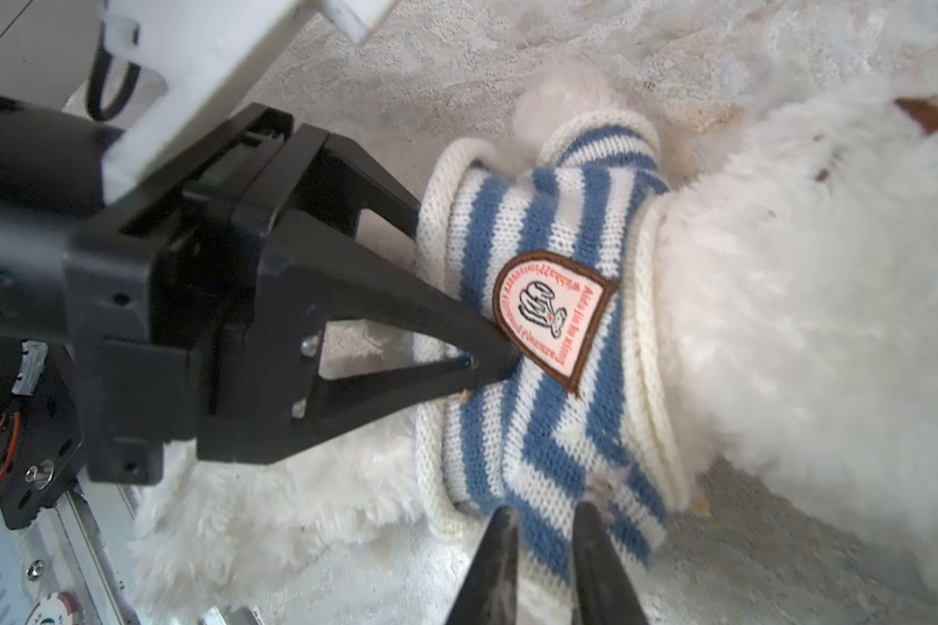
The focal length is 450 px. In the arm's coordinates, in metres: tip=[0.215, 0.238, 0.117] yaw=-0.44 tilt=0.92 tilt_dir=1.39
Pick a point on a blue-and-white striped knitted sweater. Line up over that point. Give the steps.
Blue-and-white striped knitted sweater: at (562, 229)
Where the gripper would land: (564, 521)
Gap right in the picture ≈ 0.006 m
Gap up in the picture ≈ 0.072 m
Picture right, in the arm's axes = (cos(yaw), sin(yaw)) = (cos(-0.44), sin(-0.44)) = (0.905, -0.426)
Picture up, in the arm's axes = (-sin(yaw), cos(yaw)) = (0.426, 0.905)
Move = gap right × picture right + gap up × picture up = 0.006 × (0.905, -0.426) + 0.072 × (0.426, 0.905) = (0.036, 0.063) m
New position = tip + move = (0.215, 0.238) + (0.036, 0.063) = (0.251, 0.301) m
Length of the move = √(0.036² + 0.063²) = 0.073 m
Lined up already (within 0.02 m)? 0.073 ≥ 0.02, so no
